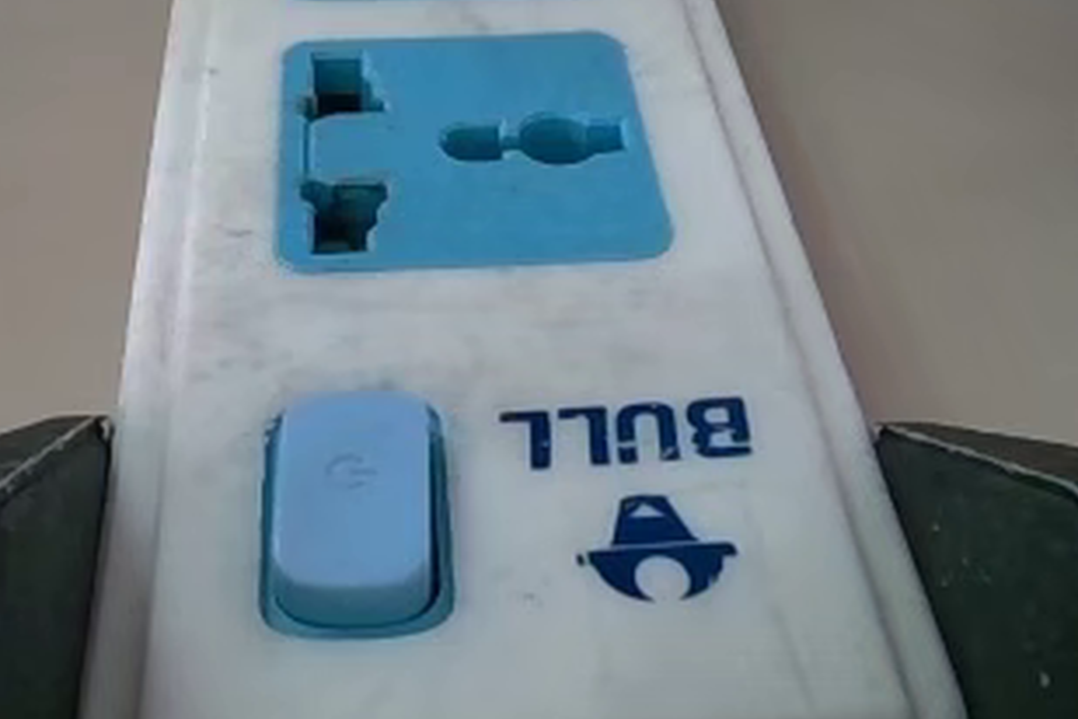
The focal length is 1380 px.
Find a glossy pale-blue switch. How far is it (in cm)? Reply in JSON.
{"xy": [343, 511], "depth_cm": 8.9}
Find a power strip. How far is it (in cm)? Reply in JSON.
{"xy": [511, 549], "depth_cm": 9.0}
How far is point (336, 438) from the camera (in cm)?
9.3
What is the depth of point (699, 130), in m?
0.123
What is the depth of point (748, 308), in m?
0.106
